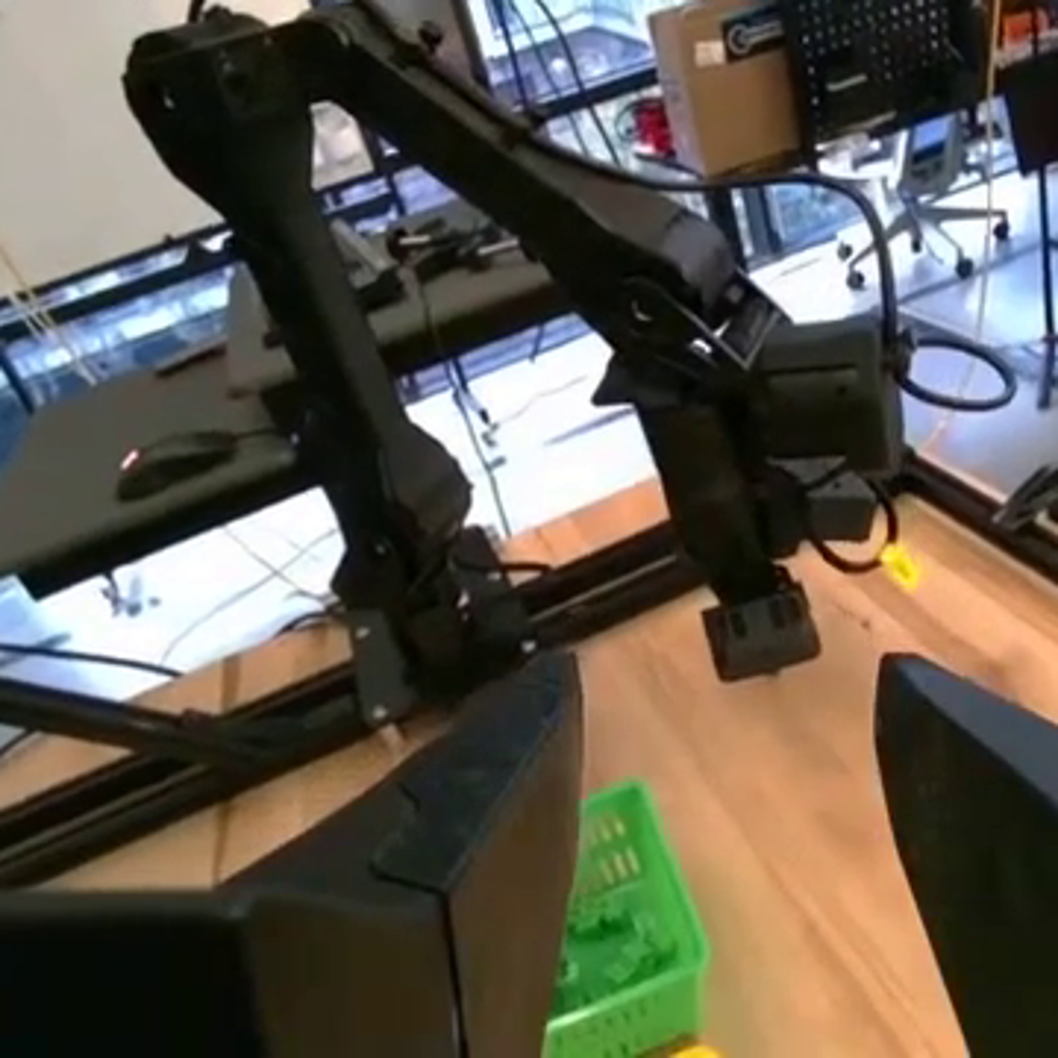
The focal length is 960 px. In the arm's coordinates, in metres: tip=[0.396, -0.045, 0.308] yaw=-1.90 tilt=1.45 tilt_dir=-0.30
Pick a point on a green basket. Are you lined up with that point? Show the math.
Green basket: at (624, 856)
Where the gripper would land if lowered vertically: below the image
Offset right in the image ≈ -0.104 m
Offset up in the image ≈ 0.254 m
Image right, in the arm's axes = (cos(yaw), sin(yaw)) = (cos(-1.90), sin(-1.90)) = (-0.323, -0.946)
Image up, in the arm's axes = (-sin(yaw), cos(yaw)) = (0.946, -0.323)
Move = offset right × image right + offset up × image up = -0.104 × (-0.323, -0.946) + 0.254 × (0.946, -0.323) = (0.274, 0.016) m
Target = tip + move = (0.396, -0.045) + (0.274, 0.016) = (0.670, -0.029) m
Length of the move = √(0.274² + 0.016²) = 0.274 m
Lined up (within 0.02 m)? 0.274 ≥ 0.02, so no
